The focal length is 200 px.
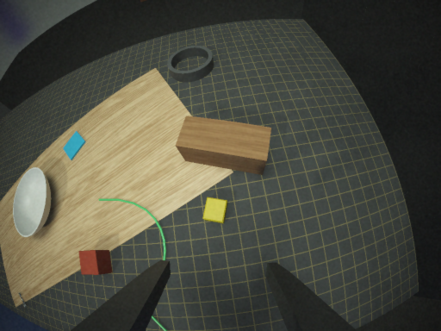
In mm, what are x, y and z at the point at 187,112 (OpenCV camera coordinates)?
(-55, -90, 331)

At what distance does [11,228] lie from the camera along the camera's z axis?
283 mm

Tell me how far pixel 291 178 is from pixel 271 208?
5.3 centimetres

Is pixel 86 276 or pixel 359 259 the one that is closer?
pixel 359 259

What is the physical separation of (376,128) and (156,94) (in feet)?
1.37

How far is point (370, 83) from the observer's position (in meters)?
0.27

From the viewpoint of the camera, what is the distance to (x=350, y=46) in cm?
29.5

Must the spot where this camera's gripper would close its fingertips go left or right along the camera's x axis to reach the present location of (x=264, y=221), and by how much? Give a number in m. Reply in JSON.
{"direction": "right", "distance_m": 0.060}

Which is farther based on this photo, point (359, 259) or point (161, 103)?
point (161, 103)

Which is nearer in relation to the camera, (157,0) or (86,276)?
(86,276)

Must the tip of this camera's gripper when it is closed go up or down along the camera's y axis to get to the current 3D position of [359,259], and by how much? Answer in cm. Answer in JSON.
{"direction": "down", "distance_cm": 5.8}

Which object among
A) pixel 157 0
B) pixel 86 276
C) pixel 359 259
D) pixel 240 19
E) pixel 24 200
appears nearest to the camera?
pixel 359 259

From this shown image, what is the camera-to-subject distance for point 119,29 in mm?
1701

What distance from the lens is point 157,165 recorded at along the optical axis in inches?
11.79

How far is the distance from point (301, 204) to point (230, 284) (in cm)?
14.3

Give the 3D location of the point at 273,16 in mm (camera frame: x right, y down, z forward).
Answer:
(490, -1375, 1457)

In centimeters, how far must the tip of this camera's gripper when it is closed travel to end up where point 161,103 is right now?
30.4

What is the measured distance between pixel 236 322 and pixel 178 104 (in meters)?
0.35

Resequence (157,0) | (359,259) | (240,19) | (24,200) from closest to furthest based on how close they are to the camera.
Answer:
1. (359,259)
2. (24,200)
3. (240,19)
4. (157,0)

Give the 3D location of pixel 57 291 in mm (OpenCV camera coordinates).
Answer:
(-302, 234, 230)

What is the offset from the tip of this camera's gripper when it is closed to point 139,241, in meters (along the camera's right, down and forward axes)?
(-0.115, 0.033, 0.128)

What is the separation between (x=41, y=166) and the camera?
1.090ft

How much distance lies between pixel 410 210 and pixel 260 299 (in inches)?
11.02

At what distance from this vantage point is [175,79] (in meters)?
0.37

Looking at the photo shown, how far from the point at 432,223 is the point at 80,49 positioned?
9.482 ft

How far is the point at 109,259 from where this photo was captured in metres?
0.25

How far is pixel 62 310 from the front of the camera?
8.50 inches
